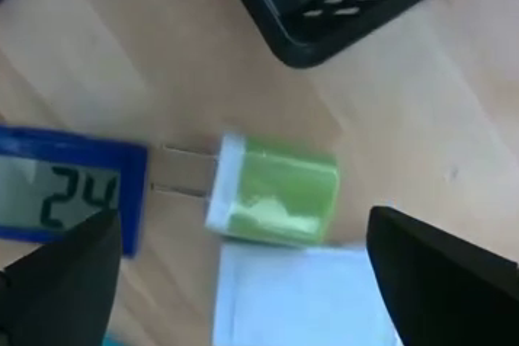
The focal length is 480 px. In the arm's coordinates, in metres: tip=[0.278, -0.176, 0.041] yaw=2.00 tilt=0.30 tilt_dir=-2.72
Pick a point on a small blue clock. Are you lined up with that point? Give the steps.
Small blue clock: at (28, 179)
Spot straight below the gripper: (248, 214)
Error right in the image ~ -0.068 m
Error up in the image ~ 0.008 m
Image right, in the arm's axes = (cos(yaw), sin(yaw)) = (cos(2.00), sin(2.00)) = (-0.416, 0.909)
Image up, in the arm's axes = (-sin(yaw), cos(yaw)) = (-0.909, -0.416)
Move = error right * image right + error up * image up = -0.068 * (-0.416, 0.909) + 0.008 * (-0.909, -0.416) = (0.021, -0.065) m
New position = tip + move = (0.278, -0.176) + (0.021, -0.065) = (0.299, -0.241) m
Distance to move = sqrt(0.021**2 + (-0.065)**2) = 0.068 m
Lined up (within 0.02 m)? 0.068 >= 0.02, so no
